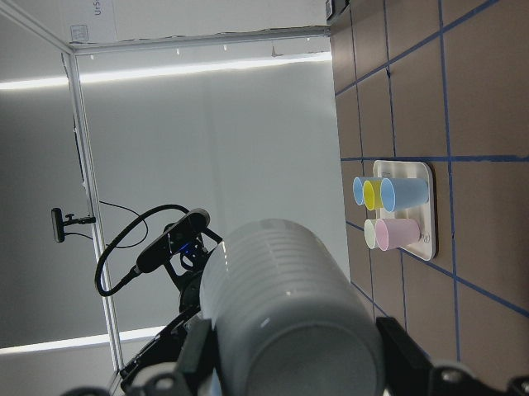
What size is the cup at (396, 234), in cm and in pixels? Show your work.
True size ≈ 9.8 cm
Opposite edges: (376, 234), (420, 234)
Apparent size = 420 - 376 = 44 px
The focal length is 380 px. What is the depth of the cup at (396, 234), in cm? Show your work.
Distance = focal length · true size / apparent size = 380 · 9.8 / 44 = 84.6 cm
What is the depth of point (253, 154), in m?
2.39
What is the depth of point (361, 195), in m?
1.04
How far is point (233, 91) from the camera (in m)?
2.33
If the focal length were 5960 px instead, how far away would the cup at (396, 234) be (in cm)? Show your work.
Distance = focal length · true size / apparent size = 5960 · 9.8 / 44 = 1327.5 cm
